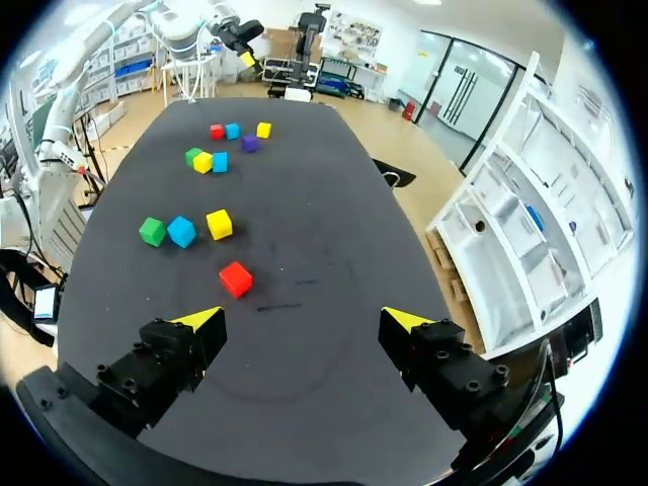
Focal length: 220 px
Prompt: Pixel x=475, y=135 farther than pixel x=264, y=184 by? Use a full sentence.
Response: The depth offset of pixel x=475, y=135 relative to pixel x=264, y=184 is 1.998 m.

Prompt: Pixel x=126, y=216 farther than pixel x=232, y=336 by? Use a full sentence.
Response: The depth offset of pixel x=126, y=216 relative to pixel x=232, y=336 is 0.054 m.

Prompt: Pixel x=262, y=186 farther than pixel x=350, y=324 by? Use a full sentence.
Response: The depth offset of pixel x=262, y=186 relative to pixel x=350, y=324 is 0.125 m.

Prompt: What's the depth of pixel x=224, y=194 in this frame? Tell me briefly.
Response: Pixel x=224, y=194 is at a depth of 0.364 m.

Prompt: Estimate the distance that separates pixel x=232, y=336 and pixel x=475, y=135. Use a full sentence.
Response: A straight line from pixel x=232, y=336 to pixel x=475, y=135 would be 3.934 m long.

